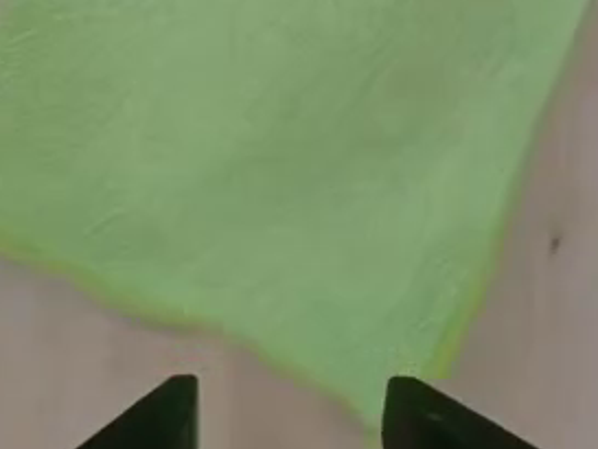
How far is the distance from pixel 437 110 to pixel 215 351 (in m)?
0.09

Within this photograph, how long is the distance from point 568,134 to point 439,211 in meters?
0.04

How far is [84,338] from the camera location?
19.6 centimetres

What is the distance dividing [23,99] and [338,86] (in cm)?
8.8

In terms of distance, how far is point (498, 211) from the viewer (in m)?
0.21

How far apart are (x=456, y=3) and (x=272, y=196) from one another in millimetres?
75

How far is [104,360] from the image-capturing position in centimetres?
19.6

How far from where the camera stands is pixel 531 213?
0.695 feet

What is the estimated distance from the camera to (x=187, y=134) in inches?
7.90

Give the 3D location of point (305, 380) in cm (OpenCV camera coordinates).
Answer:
(0.2, 4.5, 20.3)

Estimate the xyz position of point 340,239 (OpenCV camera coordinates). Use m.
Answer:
(0.011, 0.005, 0.205)

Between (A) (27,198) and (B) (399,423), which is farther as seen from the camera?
(A) (27,198)

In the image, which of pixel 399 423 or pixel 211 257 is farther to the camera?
pixel 211 257

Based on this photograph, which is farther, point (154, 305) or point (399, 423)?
point (154, 305)

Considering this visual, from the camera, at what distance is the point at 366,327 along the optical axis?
0.674 feet

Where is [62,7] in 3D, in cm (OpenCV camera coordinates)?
(-6.6, -6.0, 19.7)

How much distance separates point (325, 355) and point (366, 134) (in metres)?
0.06

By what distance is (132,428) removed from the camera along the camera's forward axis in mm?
81

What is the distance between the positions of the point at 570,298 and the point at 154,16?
14.4cm

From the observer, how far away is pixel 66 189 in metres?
0.20

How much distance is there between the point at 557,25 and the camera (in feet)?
0.70
